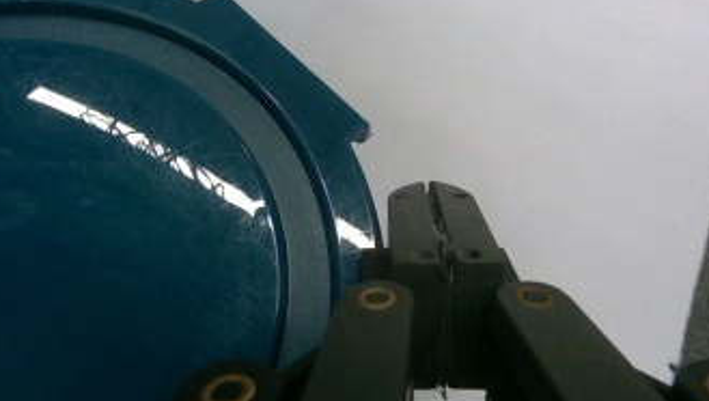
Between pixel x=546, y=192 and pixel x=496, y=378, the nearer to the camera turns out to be pixel x=496, y=378.
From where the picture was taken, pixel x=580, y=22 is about 209 mm away.
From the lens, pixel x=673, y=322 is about 168 mm away.
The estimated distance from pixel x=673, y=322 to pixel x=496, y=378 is 137 mm.
